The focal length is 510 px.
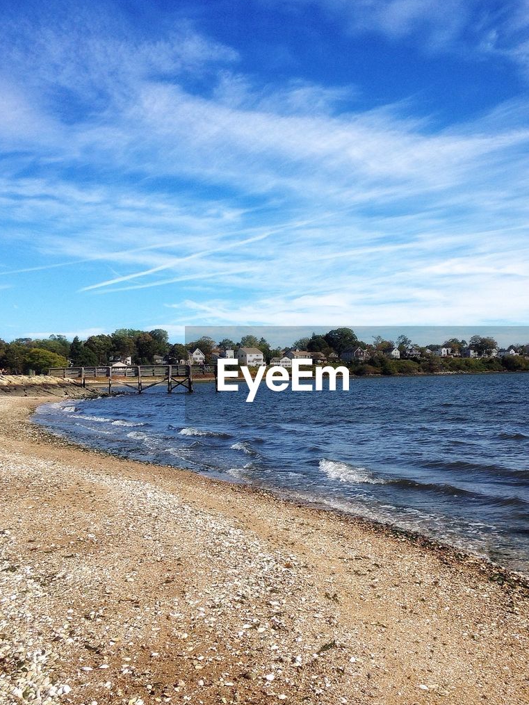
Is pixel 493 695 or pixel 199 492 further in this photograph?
pixel 199 492

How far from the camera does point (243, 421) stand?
43339 mm

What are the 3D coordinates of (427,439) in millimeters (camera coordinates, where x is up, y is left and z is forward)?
(-5286, -9820, 29856)

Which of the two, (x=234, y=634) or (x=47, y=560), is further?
(x=47, y=560)

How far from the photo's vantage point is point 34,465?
1914 cm

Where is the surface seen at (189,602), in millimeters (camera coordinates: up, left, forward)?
(-3928, 1167, 7804)

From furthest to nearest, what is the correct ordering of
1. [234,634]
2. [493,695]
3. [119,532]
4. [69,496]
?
[69,496] → [119,532] → [234,634] → [493,695]

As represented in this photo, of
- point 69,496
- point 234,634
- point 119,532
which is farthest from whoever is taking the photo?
point 69,496

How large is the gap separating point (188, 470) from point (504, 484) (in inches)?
487

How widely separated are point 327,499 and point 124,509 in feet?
21.2

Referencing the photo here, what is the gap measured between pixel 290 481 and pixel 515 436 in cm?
1804

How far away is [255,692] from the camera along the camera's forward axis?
18.0ft

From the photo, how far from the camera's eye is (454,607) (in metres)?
8.18

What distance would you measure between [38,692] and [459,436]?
29.8 m

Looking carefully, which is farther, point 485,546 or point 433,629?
point 485,546

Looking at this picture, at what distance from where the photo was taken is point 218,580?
870 cm

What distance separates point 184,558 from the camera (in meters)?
9.87

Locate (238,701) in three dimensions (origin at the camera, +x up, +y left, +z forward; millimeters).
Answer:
(-3796, 276, 5335)

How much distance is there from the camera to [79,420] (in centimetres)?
4241

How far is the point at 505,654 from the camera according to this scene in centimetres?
664

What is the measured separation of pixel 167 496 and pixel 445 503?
869cm

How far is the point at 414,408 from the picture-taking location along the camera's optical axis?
5346 centimetres

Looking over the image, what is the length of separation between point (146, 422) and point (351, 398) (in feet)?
136
